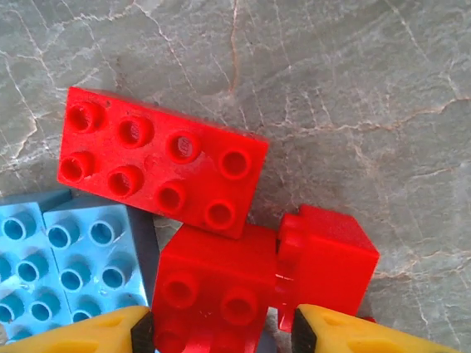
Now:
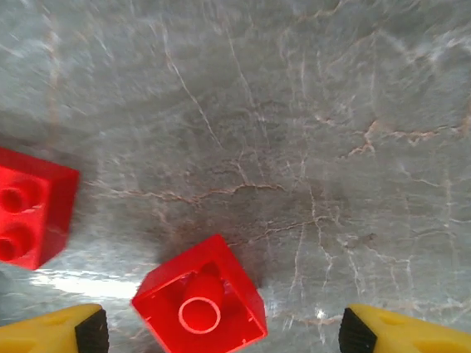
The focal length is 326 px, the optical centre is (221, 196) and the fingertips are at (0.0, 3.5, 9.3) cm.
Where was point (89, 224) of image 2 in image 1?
[276, 170]
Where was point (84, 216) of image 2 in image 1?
[270, 162]
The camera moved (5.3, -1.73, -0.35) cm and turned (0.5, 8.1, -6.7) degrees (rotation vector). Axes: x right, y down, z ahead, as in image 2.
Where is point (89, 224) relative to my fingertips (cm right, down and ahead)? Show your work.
In image 1: (276, 170)
Lens distortion: small
With the camera's turn undone = (276, 170) rotated by (-0.5, -8.1, 6.7) degrees = (232, 177)
Disparity in x = 232 - 89 = 143 px
Pixels from centre = 232 - 221 = 11 px
Depth = (focal length * move right - pixels from centre * move ahead) / disparity = (326 * 5.3 - 11 * (-0.35)) / 143 = (1727.8 - (-3.85)) / 143 = 1731.65 / 143 = 12.1 cm
Right of the camera = (x - centre x) * depth / focal length = (89 - 221) * 12.1 / 326 = -4.9 cm
Down from the camera = (y - centre y) * depth / focal length = (224 - 196) * 12.1 / 326 = 1.0 cm
Offset = (right, down, depth) - fingertips = (-4.9, 1.0, 12.1) - (0.0, 3.5, 9.3) = (-4.9, -2.5, 2.8) cm
If I closed now, would that point be between the fingertips? no
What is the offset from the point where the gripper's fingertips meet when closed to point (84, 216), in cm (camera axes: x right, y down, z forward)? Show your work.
In image 1: (270, 162)
Lens distortion: small
With the camera's turn undone = (270, 162) rotated by (-0.5, -8.1, 6.7) degrees = (227, 168)
Disparity in x = 227 - 84 = 143 px
Pixels from centre = 227 - 221 = 6 px
Depth = (focal length * move right - pixels from centre * move ahead) / disparity = (326 * 5.3 - 6 * (-0.35)) / 143 = (1727.8 - (-2.1)) / 143 = 1729.9 / 143 = 12.1 cm
Right of the camera = (x - centre x) * depth / focal length = (84 - 221) * 12.1 / 326 = -5.1 cm
Down from the camera = (y - centre y) * depth / focal length = (216 - 196) * 12.1 / 326 = 0.7 cm
Offset = (right, down, depth) - fingertips = (-5.1, 0.7, 12.1) - (0.0, 3.5, 9.3) = (-5.1, -2.8, 2.8) cm
If I closed now, would that point be between the fingertips? no
